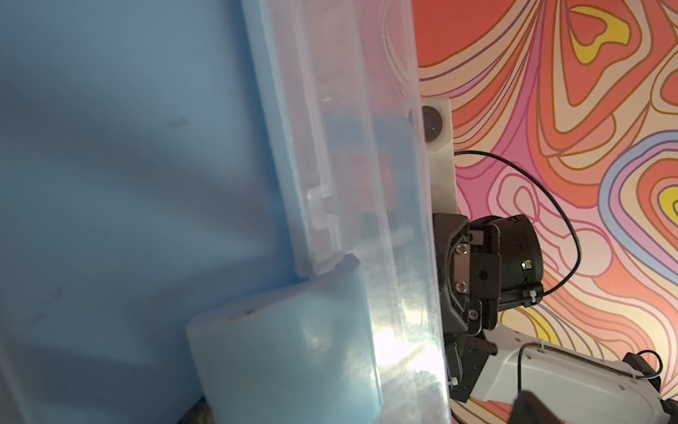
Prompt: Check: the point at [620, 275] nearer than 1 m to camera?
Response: yes

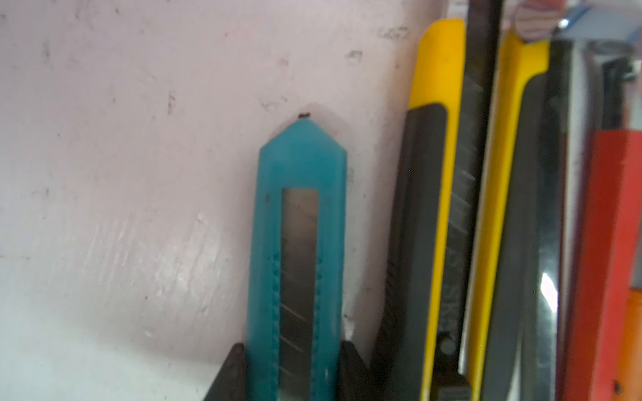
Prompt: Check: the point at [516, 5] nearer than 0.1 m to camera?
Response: yes

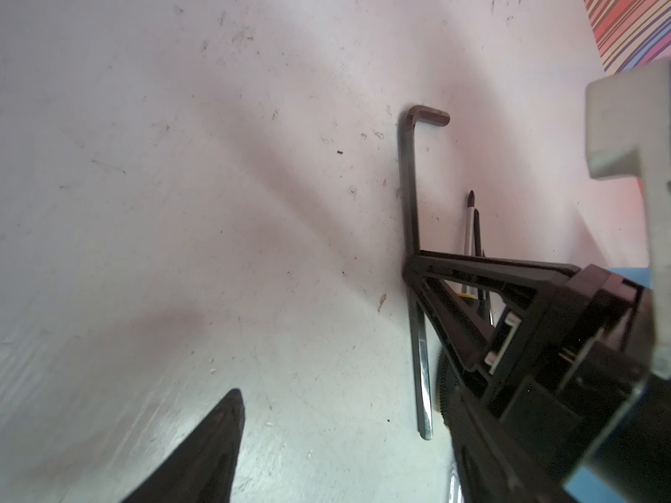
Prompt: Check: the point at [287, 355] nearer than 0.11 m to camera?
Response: no

